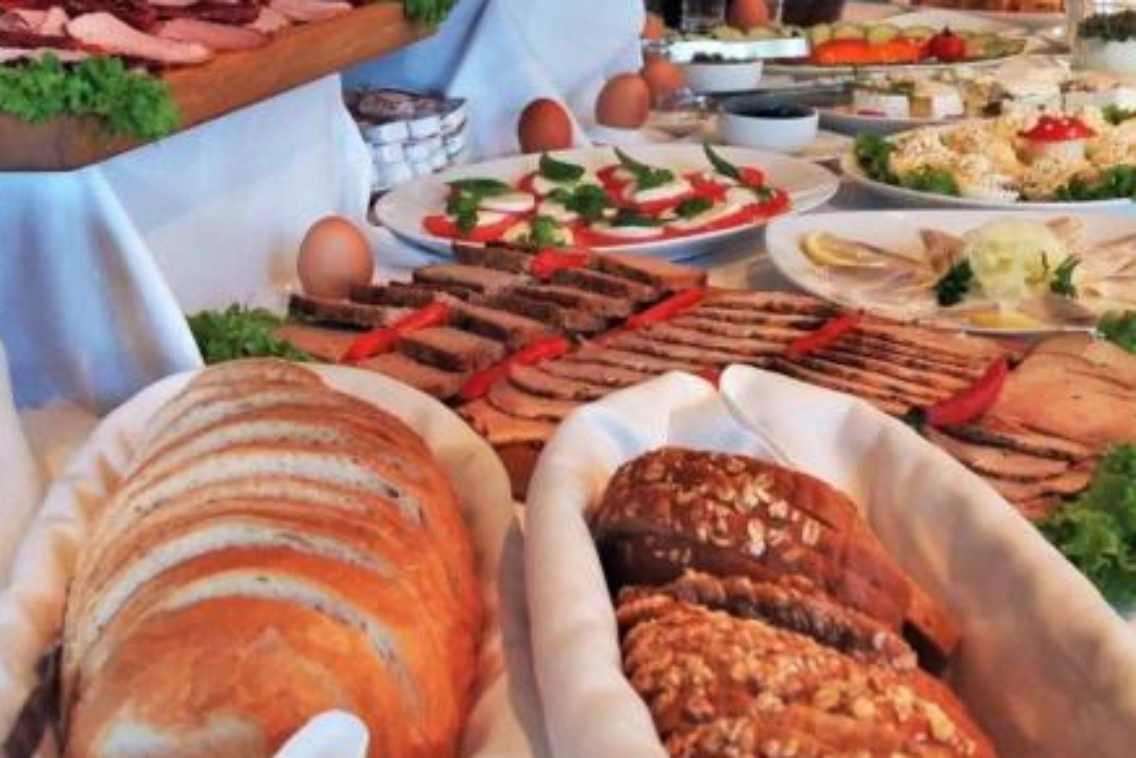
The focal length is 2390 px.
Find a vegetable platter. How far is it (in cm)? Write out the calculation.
Pixel: (610, 196)
Opposite edges: (376, 212), (835, 186)
Span in pixels = √((835 - 376)² + (212 - 186)²) = 460 px
Actual span ≈ 32.9 cm
Distance = focal length · actual span / span in pixels = 2390 · 32.9 / 460 = 170.9 cm
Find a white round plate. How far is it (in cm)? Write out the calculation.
Pixel: (657, 154)
Opposite edges: (376, 207), (835, 181)
Span in pixels = √((835 - 376)² + (207 - 181)²) = 460 px
Actual span ≈ 33.5 cm
Distance = focal length · actual span / span in pixels = 2390 · 33.5 / 460 = 174.1 cm
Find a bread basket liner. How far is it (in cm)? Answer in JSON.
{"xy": [326, 738], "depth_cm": 95.7}
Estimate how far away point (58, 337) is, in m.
1.369
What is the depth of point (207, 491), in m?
1.040
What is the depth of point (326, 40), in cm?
156.3
